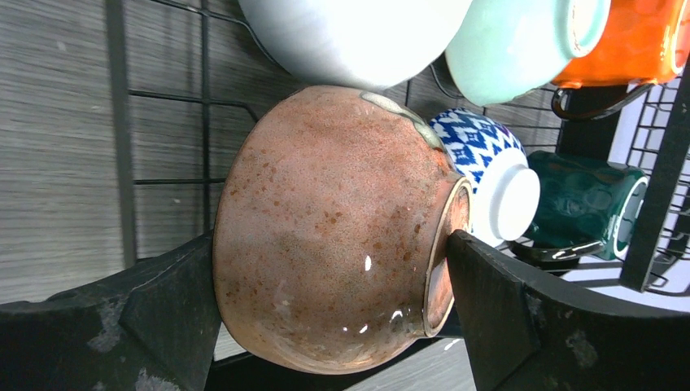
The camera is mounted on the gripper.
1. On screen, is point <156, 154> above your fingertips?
yes
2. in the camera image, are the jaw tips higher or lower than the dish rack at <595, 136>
lower
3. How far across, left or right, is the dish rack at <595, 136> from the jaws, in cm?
24.9 cm to the right
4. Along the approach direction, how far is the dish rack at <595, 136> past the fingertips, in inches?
approximately 7.3 in
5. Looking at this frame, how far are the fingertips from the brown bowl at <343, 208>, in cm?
approximately 4.2 cm
